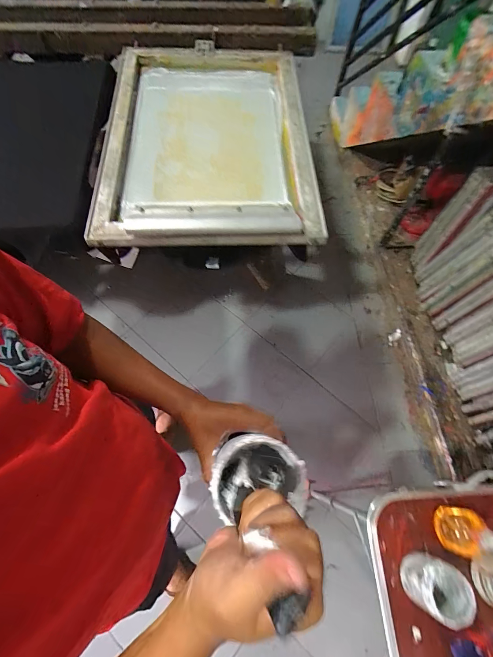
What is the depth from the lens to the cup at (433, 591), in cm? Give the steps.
Edge pixels: (402, 560), (475, 617)
Actual size parallel to the image plane ≈ 17.3 cm
Size in the image = √((475 - 402)² + (617 - 560)²) = 93 px
Focal length ≈ 310 px
Depth = focal length × actual size / size in the image = 310 × 17.3 / 93 = 57.7 cm
